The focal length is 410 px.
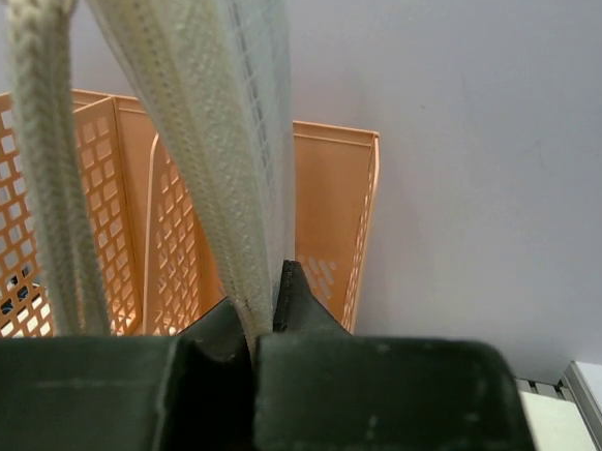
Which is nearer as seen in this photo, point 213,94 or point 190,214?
point 213,94

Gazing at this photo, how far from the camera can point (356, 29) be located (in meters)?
0.363

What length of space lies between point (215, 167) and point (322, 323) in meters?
0.040

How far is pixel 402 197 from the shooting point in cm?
43.4

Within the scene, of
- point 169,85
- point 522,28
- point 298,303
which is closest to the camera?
point 169,85

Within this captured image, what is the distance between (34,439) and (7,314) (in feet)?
1.425

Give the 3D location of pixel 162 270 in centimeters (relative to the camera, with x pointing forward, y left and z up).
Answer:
(33.6, 11.5, -3.8)

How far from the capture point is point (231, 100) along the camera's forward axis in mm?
77

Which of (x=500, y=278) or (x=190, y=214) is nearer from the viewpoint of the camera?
(x=190, y=214)

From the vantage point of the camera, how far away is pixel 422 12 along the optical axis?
1.150 ft

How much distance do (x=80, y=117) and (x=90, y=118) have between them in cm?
1.2

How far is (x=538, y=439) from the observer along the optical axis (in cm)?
41.6

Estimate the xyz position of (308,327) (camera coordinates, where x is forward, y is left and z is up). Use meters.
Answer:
(0.084, -0.002, -0.021)

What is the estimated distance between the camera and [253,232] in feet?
0.282

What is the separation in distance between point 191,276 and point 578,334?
0.460 m

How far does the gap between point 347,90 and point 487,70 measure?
0.416 feet

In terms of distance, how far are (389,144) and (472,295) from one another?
0.212 metres

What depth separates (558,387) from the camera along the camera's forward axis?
1.659 ft

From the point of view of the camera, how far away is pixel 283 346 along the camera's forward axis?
1.34 inches

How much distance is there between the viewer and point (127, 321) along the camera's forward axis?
1.504ft

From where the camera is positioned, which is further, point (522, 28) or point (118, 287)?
point (118, 287)

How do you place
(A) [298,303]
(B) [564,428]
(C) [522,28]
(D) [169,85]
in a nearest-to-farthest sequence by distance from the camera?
(D) [169,85] → (A) [298,303] → (C) [522,28] → (B) [564,428]

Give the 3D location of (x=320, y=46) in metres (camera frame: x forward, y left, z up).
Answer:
(0.373, -0.018, 0.165)
